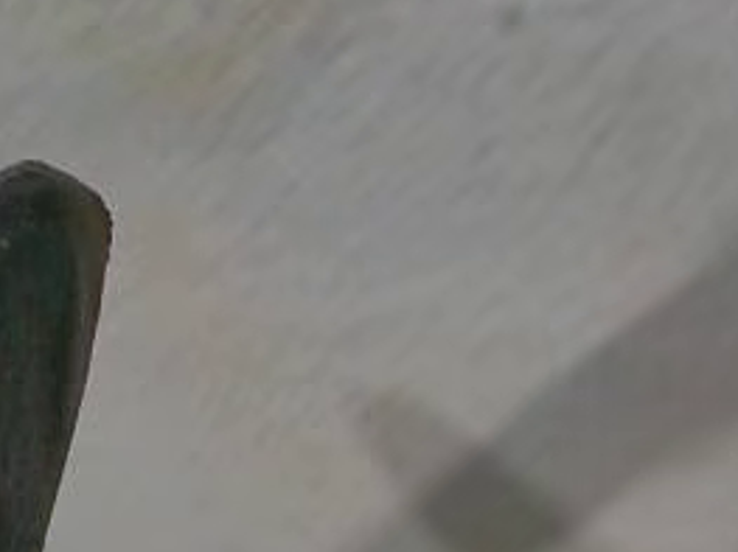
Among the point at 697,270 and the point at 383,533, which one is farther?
the point at 383,533

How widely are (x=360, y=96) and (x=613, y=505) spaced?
73 mm

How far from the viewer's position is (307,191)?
120 mm

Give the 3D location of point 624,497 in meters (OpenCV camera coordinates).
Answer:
(0.033, 0.029, 0.153)

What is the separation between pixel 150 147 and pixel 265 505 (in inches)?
2.61

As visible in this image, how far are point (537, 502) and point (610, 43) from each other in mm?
75

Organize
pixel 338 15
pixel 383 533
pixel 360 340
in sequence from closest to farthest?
pixel 338 15 → pixel 360 340 → pixel 383 533

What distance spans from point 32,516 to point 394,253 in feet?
0.18

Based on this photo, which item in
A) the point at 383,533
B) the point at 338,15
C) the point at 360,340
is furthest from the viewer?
the point at 383,533

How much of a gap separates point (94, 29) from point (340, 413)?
0.06 meters

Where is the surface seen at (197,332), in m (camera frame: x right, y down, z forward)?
(-0.021, 0.007, 0.139)

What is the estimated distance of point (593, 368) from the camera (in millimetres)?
136

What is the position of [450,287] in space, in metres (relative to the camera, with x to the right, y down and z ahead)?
(0.009, 0.001, 0.129)

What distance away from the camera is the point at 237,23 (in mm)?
105

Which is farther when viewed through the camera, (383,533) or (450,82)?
(383,533)

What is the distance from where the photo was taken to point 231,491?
163 mm

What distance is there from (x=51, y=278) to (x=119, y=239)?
4.1 centimetres

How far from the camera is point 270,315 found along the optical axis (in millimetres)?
135

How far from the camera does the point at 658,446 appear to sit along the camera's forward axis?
0.14 m

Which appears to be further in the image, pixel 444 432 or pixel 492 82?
pixel 444 432

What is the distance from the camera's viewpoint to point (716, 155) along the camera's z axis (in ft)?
0.35

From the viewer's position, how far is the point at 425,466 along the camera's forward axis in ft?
0.51

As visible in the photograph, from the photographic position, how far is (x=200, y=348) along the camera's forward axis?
14.1cm
